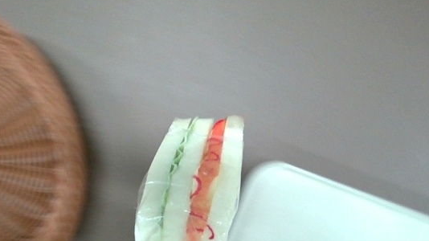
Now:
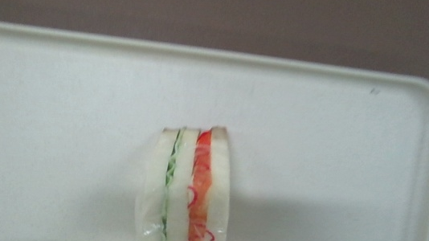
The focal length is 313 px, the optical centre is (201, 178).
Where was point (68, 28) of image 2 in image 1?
[344, 178]
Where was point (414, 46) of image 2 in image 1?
out of view
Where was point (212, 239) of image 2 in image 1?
moved
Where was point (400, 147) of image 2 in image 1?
out of view
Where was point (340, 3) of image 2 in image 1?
out of view
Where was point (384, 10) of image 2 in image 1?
out of view
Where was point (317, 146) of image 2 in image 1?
out of view
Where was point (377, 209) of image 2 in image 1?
out of view
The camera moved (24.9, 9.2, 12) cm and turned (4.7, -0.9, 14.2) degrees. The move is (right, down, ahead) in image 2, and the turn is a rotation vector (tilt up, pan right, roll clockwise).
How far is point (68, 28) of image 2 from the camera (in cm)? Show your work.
In image 1: (344, 178)
Lens distortion: small
With the camera's turn undone = (344, 178) rotated by (-4.7, 0.9, -14.2) degrees = (349, 168)
Parallax in x = 349 - 68 = 281 px
Pixels from centre = 349 - 201 = 148 px
Depth = (focal length · move right - pixels from centre · move ahead) / parallax = (313 · 24.9 - 148 · 12) / 281 = (7793.7 - 1776) / 281 = 6017.7 / 281 = 21.4 cm
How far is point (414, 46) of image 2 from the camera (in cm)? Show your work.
In image 1: out of view, so can't triangulate
Depth by eye ≈ 22.7 cm
